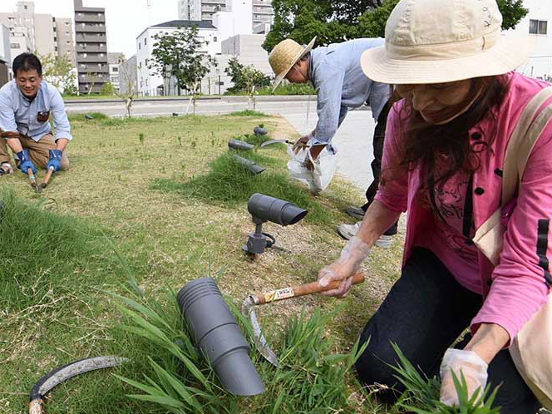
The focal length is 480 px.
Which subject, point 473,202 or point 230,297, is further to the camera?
point 230,297

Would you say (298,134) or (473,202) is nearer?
(473,202)

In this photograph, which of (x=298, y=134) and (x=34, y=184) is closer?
(x=34, y=184)

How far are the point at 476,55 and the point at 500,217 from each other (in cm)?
50

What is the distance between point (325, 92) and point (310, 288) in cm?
181

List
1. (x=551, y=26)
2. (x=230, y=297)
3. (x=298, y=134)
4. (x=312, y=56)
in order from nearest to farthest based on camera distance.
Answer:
1. (x=230, y=297)
2. (x=312, y=56)
3. (x=298, y=134)
4. (x=551, y=26)

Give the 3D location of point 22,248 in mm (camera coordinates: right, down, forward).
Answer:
(-1150, 187, 2155)

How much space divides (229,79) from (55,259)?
59.2m

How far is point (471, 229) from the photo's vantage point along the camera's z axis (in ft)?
5.22

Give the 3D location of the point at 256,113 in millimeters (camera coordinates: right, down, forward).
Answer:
(-540, -2573, 13177)

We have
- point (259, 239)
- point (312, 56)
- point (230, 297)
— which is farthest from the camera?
point (312, 56)

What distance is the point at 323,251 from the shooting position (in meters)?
3.04

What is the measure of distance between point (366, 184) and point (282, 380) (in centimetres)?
387

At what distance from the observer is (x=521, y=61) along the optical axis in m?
1.26

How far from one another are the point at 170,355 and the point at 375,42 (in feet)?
8.92

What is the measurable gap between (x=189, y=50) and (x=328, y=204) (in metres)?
42.7

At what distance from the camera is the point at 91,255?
2366 mm

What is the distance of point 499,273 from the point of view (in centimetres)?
132

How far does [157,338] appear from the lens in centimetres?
133

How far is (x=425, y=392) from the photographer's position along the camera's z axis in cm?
124

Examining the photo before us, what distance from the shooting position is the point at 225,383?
1.21 metres

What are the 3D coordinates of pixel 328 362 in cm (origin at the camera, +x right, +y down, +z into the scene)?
(16, 48, 151)

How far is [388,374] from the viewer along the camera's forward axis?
1702mm
